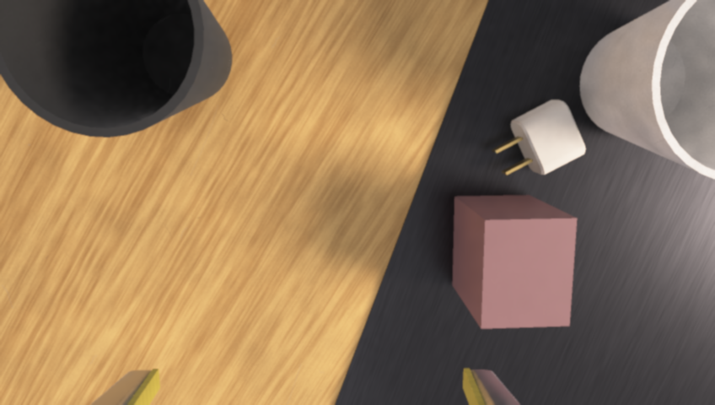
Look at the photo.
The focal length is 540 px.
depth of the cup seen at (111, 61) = 9.4 inches
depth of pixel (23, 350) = 11.9 inches
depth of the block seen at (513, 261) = 9.6 inches
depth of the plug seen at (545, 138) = 10.7 inches
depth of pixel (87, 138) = 11.1 inches
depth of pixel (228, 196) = 11.5 inches
